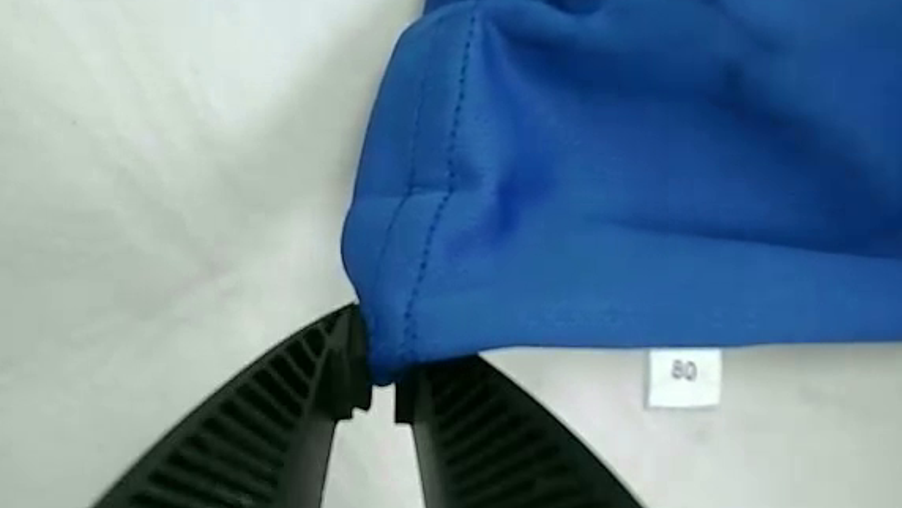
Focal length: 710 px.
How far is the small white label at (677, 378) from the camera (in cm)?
17.3
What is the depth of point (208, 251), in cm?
17.4
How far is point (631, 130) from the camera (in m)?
0.152
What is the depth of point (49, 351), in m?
0.186
